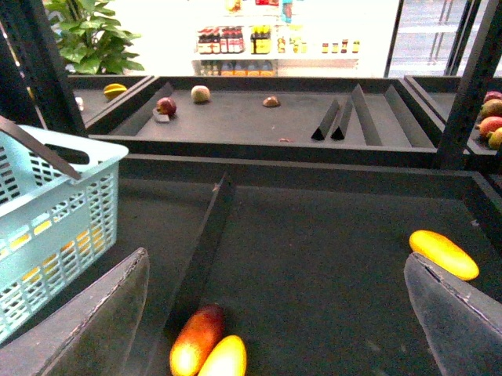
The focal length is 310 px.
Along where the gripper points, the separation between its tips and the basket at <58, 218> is 27.2 centimeters.
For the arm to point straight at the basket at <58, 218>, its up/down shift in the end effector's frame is 17.5 centimeters down.
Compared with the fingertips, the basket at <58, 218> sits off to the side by 27.2 centimeters left.
